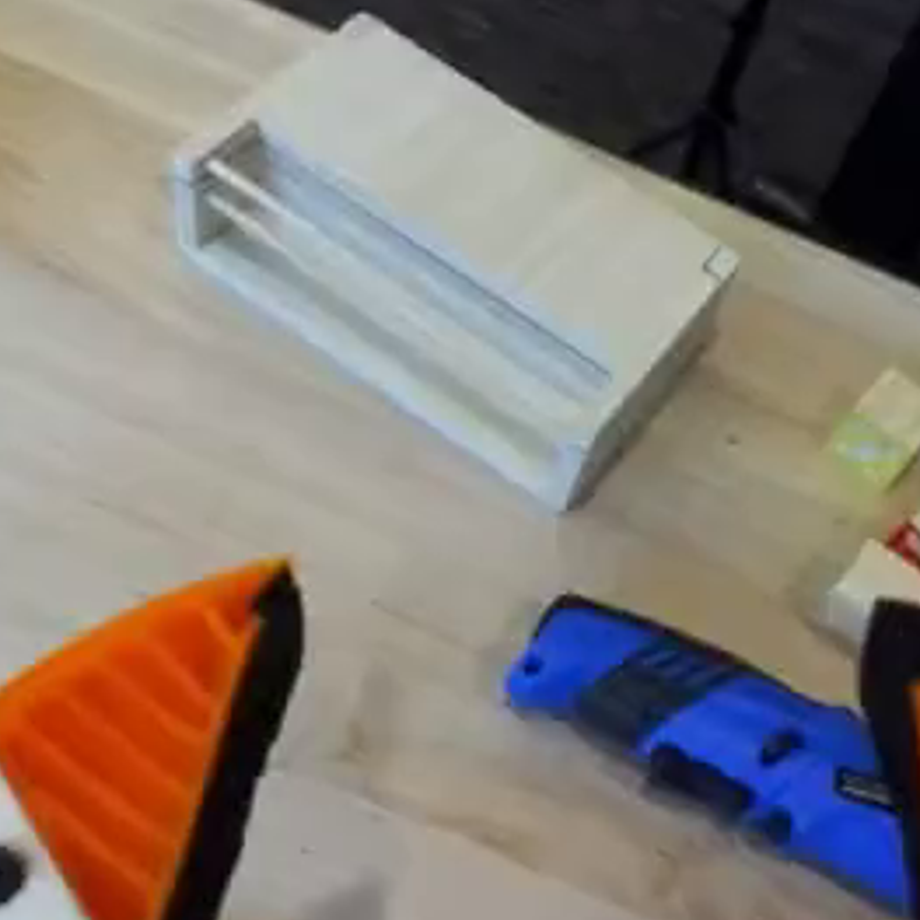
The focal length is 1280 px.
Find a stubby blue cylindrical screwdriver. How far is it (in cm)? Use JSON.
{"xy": [697, 750], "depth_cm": 40.9}
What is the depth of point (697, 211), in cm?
56.6
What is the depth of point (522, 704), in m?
0.424
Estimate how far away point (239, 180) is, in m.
0.465
